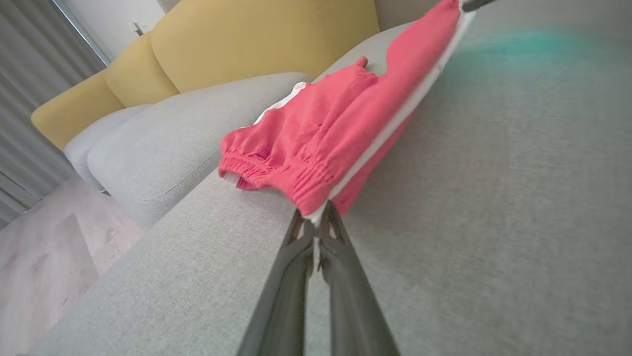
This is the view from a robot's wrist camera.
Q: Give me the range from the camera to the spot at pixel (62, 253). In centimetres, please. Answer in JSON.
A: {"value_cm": 121.3}
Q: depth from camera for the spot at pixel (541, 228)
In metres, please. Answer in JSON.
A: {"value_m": 0.129}
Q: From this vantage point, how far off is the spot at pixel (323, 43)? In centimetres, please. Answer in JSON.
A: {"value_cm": 69.6}
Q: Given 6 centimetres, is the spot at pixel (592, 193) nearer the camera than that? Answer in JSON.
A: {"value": false}
